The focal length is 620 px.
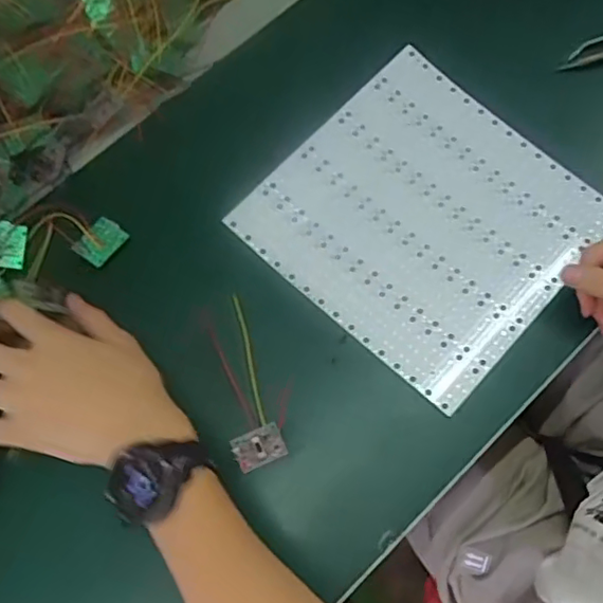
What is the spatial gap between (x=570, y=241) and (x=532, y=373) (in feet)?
0.381

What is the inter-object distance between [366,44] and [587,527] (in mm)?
501

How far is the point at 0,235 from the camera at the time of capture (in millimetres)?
537

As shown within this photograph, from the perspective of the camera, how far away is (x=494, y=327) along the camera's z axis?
1.538ft

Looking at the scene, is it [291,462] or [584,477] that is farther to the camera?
[584,477]

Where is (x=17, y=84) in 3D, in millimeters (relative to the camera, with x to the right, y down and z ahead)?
(-214, -166, 551)

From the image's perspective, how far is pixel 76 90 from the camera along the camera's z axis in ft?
1.868

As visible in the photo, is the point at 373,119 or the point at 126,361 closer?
the point at 126,361

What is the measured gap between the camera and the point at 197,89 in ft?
1.946

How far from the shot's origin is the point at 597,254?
16.87 inches

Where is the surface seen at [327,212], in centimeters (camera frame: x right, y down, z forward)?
(2.7, -7.1, 52.2)

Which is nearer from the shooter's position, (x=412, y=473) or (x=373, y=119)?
(x=412, y=473)

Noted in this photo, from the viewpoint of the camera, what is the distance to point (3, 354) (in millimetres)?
455

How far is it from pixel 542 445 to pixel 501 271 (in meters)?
0.198

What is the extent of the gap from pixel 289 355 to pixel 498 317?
0.167 m

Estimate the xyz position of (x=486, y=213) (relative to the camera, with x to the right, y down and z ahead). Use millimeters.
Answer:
(157, -72, 504)

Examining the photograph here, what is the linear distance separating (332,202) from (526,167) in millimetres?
167

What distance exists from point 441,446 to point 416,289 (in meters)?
0.127

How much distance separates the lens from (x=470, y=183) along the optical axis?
0.518 meters

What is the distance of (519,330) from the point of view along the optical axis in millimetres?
466

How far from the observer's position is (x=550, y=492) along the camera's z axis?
0.518 metres
